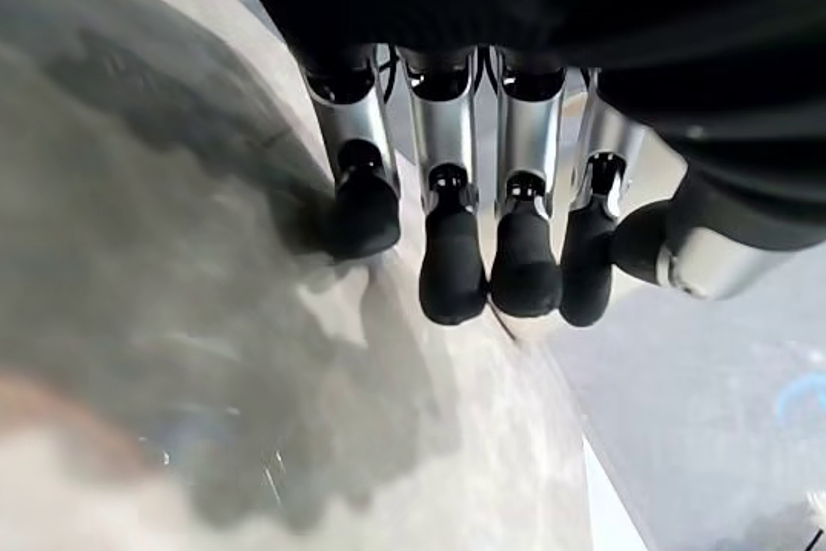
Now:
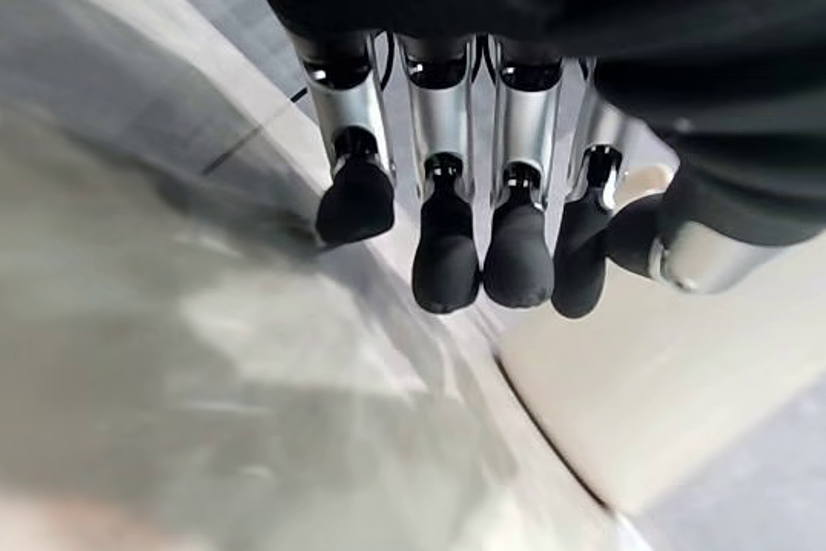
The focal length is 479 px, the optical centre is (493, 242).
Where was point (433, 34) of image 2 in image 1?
on the gripper
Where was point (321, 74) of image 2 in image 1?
on the gripper
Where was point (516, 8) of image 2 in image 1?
on the gripper
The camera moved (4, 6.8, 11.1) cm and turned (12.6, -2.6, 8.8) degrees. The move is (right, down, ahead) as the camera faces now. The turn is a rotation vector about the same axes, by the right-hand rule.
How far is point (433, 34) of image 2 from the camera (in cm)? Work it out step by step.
Same point in image 1: it moves with the camera, so can't triangulate
Depth by eye: about 7.8 cm
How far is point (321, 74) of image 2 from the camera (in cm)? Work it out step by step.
Same point in image 1: it moves with the camera, so can't triangulate
Depth by eye: about 11.5 cm
